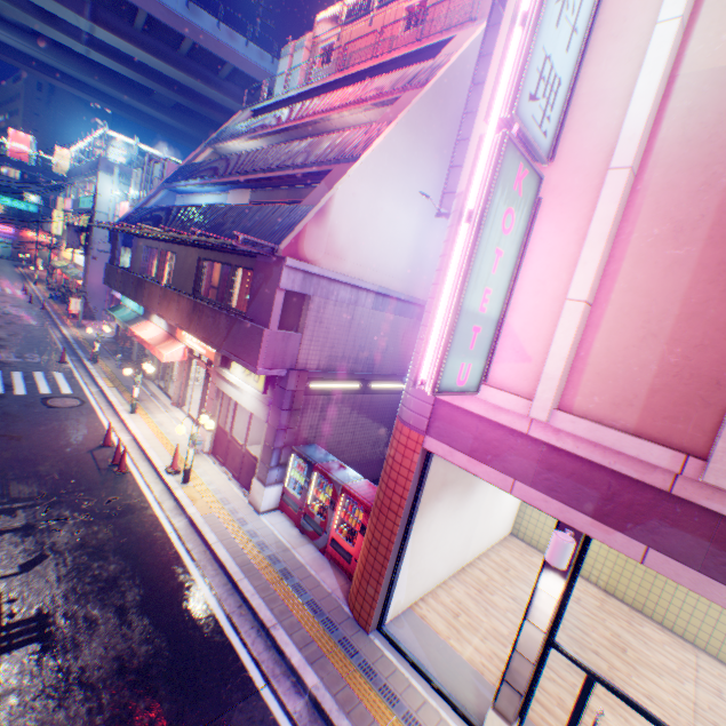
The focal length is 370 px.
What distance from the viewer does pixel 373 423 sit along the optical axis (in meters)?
13.6

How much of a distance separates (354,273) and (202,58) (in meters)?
36.8

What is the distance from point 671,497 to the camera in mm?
4545

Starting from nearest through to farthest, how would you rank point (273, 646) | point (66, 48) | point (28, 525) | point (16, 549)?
point (273, 646), point (16, 549), point (28, 525), point (66, 48)

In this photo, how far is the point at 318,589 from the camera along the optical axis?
335 inches

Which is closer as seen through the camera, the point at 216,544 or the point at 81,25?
the point at 216,544

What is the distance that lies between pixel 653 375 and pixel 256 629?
830 centimetres

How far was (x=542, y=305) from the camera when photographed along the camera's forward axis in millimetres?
5658

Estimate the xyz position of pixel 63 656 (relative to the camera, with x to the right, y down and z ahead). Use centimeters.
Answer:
(-499, 490, 609)

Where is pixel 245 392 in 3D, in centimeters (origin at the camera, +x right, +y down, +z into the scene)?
(-373, 95, 1160)

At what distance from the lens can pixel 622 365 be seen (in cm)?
493

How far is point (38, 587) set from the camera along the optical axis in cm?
716

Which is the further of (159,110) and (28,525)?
(159,110)

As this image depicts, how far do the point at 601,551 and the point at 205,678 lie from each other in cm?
1119

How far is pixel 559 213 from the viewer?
5559 mm

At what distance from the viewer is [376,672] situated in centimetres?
689

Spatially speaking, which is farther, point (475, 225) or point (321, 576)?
point (321, 576)

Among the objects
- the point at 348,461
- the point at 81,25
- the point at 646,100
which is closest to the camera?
the point at 646,100

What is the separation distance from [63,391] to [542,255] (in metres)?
19.4

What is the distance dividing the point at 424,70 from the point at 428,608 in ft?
52.9

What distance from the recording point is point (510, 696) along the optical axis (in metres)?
5.74

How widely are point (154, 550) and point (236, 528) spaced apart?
6.27ft

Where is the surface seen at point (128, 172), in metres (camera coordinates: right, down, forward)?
(-19.36, -15.77, 30.24)
